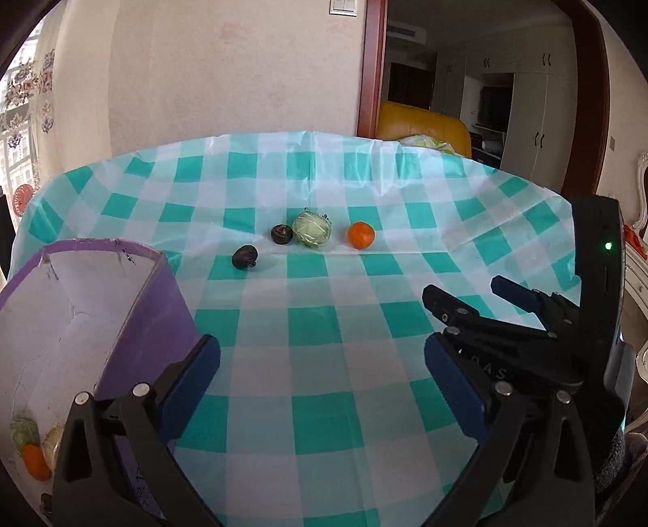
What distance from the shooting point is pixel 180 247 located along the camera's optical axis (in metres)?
0.35

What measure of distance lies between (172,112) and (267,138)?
23.20 inches

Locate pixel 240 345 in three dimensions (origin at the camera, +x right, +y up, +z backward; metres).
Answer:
(-0.087, -0.082, -0.243)

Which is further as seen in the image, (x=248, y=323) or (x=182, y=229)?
(x=182, y=229)

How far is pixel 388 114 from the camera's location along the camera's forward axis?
1.23 m

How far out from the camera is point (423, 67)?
3.26 metres

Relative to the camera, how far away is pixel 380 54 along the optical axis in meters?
0.58

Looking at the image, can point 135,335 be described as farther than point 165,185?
No

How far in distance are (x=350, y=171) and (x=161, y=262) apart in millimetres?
397

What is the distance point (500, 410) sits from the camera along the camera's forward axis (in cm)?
5.0

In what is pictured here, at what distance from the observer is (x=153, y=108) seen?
63.4 centimetres

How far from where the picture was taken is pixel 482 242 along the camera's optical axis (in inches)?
14.93

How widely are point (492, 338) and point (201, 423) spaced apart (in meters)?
0.23

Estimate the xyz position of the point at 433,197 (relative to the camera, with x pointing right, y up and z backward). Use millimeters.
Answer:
(226, 143, -465)

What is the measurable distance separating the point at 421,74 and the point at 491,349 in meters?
4.95

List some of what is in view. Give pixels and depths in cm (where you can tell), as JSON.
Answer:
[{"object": "orange", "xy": [360, 234], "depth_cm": 39.2}, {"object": "purple box", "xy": [81, 324]}, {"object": "yellow sofa", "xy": [421, 125], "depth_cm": 123.7}, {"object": "wrapped pale green fruit", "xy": [312, 230], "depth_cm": 38.9}, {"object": "checked tablecloth", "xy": [324, 324], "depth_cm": 27.7}, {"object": "dark fruit", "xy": [244, 256], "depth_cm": 33.6}]

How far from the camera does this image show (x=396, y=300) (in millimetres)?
315

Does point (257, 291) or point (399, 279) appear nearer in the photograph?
point (257, 291)
